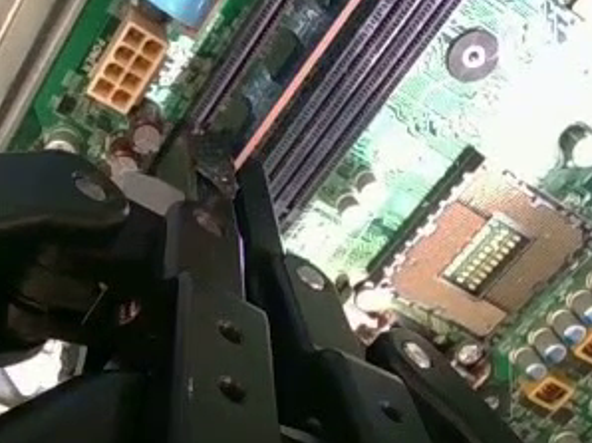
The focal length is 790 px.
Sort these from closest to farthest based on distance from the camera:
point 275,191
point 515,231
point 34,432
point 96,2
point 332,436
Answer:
point 34,432 < point 332,436 < point 96,2 < point 275,191 < point 515,231

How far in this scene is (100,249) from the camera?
0.355 ft

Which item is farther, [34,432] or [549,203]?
[549,203]

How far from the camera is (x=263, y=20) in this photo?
0.549 feet

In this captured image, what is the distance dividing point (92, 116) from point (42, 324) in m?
0.078

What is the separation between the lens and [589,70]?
193 mm

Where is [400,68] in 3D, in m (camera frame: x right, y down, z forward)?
(0.022, -0.034, 0.179)

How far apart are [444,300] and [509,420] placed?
0.172 feet

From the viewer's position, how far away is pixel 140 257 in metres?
0.114

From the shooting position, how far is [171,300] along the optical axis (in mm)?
100

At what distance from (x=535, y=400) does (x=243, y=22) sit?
135mm

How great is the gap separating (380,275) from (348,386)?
113 mm

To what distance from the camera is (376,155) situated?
19.5 centimetres

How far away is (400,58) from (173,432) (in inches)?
4.83

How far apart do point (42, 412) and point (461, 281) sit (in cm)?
15.4

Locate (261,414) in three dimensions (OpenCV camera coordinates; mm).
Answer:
(-4, 21, 84)

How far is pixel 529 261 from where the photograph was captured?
0.706 feet

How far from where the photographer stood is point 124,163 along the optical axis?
0.169m

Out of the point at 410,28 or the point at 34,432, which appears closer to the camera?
the point at 34,432

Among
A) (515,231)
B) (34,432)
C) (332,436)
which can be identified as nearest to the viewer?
(34,432)

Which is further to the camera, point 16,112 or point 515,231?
point 515,231

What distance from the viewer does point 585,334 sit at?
22.2cm

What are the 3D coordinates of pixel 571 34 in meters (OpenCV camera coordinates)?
(0.061, -0.042, 0.188)
